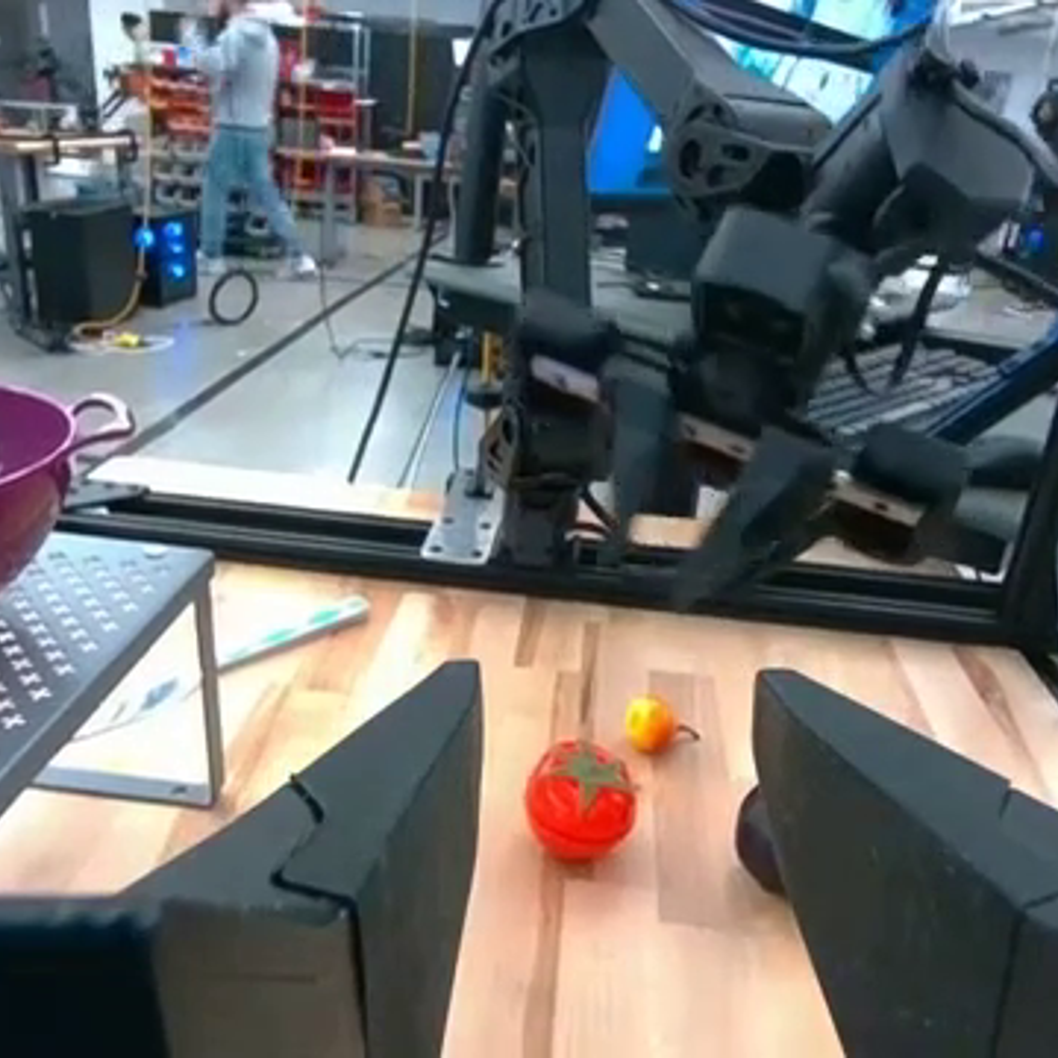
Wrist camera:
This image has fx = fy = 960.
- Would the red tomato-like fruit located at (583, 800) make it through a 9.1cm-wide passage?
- Yes.
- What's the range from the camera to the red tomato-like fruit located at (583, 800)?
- 438mm.
